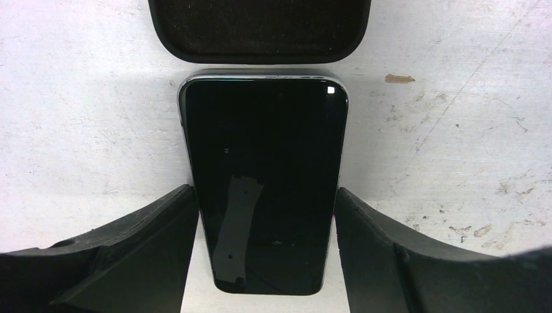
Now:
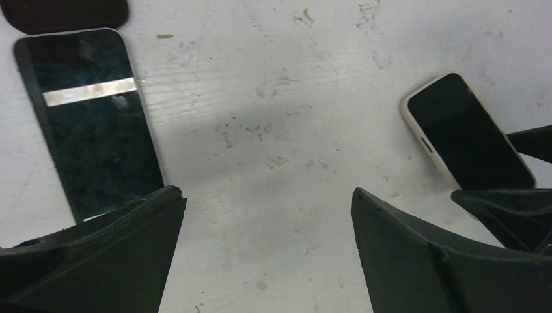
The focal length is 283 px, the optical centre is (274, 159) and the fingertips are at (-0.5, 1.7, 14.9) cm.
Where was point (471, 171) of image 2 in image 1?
out of view
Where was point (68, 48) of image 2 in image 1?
[255, 99]
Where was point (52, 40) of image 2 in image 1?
[235, 86]
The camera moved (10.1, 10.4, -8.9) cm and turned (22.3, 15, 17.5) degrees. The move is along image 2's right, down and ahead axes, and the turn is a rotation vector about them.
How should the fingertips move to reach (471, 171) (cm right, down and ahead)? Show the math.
Same point in image 1: out of view, so can't triangulate
Depth ≈ 29.0 cm
Right of the camera ≈ 20.5 cm
Down from the camera ≈ 1.2 cm
Offset = (right, down, depth) - fingertips = (20.5, 1.2, 29.0) - (-0.5, 1.7, 14.9) = (21.0, -0.5, 14.1) cm
Between the fingers? no
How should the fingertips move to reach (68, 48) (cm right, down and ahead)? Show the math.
Same point in image 1: (255, 99)
Lens distortion: small
With the camera's turn undone = (255, 99) rotated by (-22.3, -15, -17.5) degrees = (177, 230)
Disparity in y = 230 - 48 = 182 px
Pixels from centre = 230 - 159 = 71 px
Depth = (focal length * move down - pixels from centre * move ahead) / disparity = (283 * 10.4 - 71 * (-8.9)) / 182 = (2943.2 - (-631.9)) / 182 = 3575.1 / 182 = 19.6 cm
Right of the camera ≈ -14.5 cm
Down from the camera ≈ -7.8 cm
Offset = (right, down, depth) - fingertips = (-14.5, -7.8, 19.6) - (-0.5, 1.7, 14.9) = (-14.0, -9.5, 4.7) cm
Between the fingers? no
